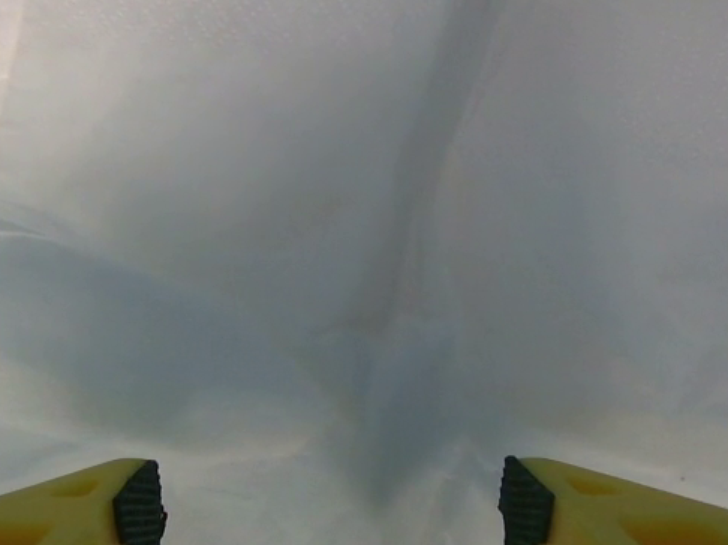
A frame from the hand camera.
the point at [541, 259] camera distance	11cm.
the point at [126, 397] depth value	11cm.
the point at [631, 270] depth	11cm.
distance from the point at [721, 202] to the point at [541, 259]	4cm.
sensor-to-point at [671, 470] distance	11cm.
